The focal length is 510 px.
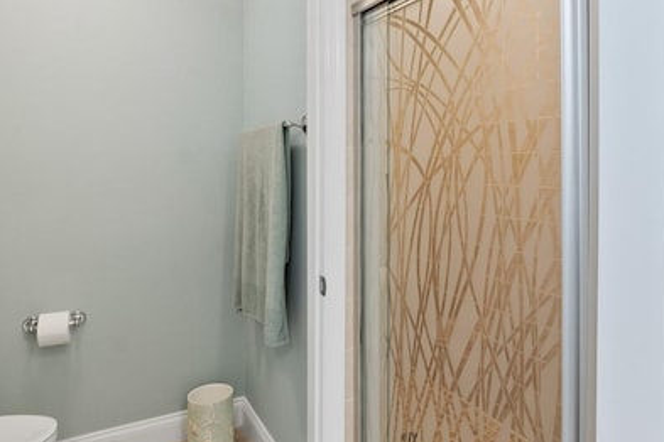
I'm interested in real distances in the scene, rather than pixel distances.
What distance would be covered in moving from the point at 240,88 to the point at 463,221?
167cm

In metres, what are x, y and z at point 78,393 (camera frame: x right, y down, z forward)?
(-1.04, 0.71, 2.30)

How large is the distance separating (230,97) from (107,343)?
1.21 m

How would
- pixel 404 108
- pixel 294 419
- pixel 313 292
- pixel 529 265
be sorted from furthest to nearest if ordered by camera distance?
pixel 294 419
pixel 313 292
pixel 404 108
pixel 529 265

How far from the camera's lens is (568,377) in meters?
0.82

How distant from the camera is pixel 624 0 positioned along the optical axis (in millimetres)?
614

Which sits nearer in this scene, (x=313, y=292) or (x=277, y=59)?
(x=313, y=292)

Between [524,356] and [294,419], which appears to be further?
[294,419]

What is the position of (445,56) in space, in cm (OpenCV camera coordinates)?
(25, -37, 108)

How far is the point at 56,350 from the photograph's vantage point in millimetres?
2260

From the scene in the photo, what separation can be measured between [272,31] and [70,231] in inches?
46.8

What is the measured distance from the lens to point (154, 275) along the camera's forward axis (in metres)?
2.38

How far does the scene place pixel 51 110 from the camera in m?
2.15

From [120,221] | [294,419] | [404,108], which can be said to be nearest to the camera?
[404,108]

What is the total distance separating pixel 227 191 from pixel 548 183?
6.03 ft

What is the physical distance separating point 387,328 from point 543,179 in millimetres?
681

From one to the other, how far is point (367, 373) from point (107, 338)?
135cm

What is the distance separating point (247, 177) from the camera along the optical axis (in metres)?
2.16

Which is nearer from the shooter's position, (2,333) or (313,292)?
(313,292)

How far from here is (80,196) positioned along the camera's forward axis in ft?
7.32

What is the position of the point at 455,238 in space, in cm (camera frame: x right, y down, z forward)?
(27, 4, 109)

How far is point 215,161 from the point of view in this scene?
2429 millimetres

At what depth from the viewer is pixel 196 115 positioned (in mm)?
2373
